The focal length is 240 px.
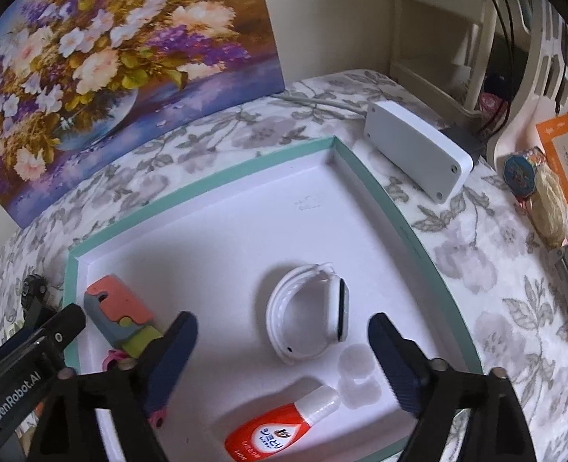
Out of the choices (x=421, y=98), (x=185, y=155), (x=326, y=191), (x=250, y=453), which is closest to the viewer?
(x=250, y=453)

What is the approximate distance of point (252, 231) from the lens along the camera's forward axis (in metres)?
0.195

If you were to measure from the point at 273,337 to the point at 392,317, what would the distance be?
0.082 metres

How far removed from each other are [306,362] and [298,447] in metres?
0.062

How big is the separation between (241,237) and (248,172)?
0.058 meters

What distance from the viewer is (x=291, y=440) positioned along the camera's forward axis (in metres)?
0.099

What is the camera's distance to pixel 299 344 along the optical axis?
146 millimetres

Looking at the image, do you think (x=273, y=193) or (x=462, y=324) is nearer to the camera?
(x=462, y=324)

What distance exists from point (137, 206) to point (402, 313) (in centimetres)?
27.3

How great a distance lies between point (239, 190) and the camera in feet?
0.707

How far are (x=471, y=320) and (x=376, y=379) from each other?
9.1 cm

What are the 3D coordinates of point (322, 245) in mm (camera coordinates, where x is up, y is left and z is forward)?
(-11, -29, 182)

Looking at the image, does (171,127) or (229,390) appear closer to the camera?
(229,390)

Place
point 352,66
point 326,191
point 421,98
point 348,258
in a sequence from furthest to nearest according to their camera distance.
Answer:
point 352,66, point 421,98, point 326,191, point 348,258

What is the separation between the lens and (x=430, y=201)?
19.5cm

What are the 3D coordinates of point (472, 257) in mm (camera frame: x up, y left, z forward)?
(-20, -163, 161)

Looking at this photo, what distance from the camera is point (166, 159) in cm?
27.2

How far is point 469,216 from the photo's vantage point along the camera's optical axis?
0.182m

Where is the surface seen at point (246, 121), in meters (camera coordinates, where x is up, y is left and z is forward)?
(0.141, 0.048, 0.287)

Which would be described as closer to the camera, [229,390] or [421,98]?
[229,390]

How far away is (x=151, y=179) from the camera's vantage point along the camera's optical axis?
0.252 metres

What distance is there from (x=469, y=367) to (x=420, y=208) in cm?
14.0

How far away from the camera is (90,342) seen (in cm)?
15.5
